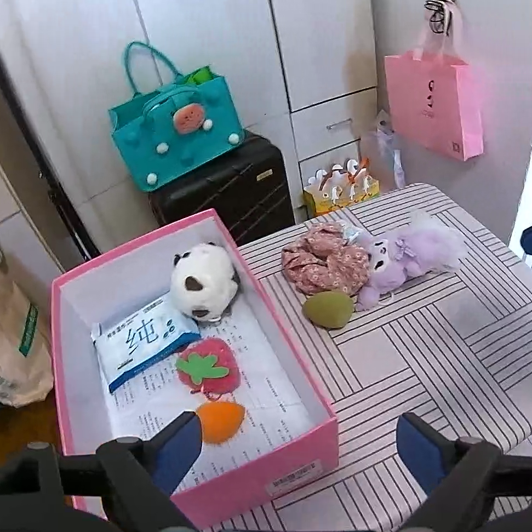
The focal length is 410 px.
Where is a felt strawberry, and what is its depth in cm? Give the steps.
Position in the image: (208, 367)
Endpoints: (197, 342), (219, 397)
Size in pixels = sqrt((219 - 197)**2 + (397 - 342)**2) = 59 px
True size ~ 6.0 cm
Depth = focal length * true size / size in pixels = 410 * 6.0 / 59 = 41.7 cm
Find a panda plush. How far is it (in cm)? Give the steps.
Position in the image: (202, 280)
Endpoints: (200, 323), (209, 243)
Size in pixels = sqrt((209 - 200)**2 + (323 - 243)**2) = 81 px
True size ~ 8.7 cm
Depth = focal length * true size / size in pixels = 410 * 8.7 / 81 = 44.0 cm
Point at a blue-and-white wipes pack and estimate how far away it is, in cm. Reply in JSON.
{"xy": [145, 343], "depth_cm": 44.0}
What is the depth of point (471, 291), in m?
0.459
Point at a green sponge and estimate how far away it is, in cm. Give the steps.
Position in the image: (329, 310)
Endpoints: (302, 313), (354, 308)
Size in pixels = sqrt((354 - 302)**2 + (313 - 308)**2) = 52 px
True size ~ 5.6 cm
Depth = focal length * true size / size in pixels = 410 * 5.6 / 52 = 44.2 cm
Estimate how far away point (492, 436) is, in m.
0.349
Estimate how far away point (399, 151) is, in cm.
127.4
